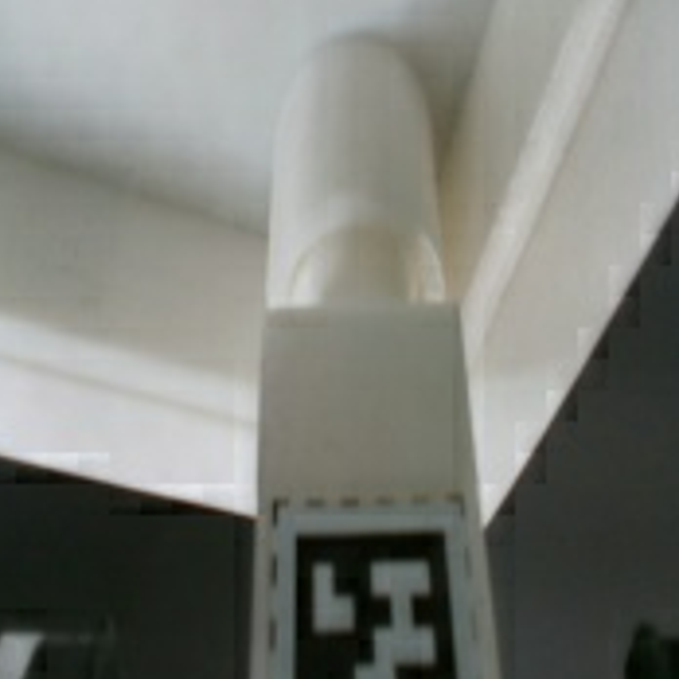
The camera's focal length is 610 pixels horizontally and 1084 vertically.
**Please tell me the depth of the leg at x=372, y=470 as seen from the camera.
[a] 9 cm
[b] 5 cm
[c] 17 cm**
a

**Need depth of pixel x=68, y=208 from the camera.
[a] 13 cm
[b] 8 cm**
a

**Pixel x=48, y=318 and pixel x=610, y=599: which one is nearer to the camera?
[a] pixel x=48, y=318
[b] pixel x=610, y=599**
a

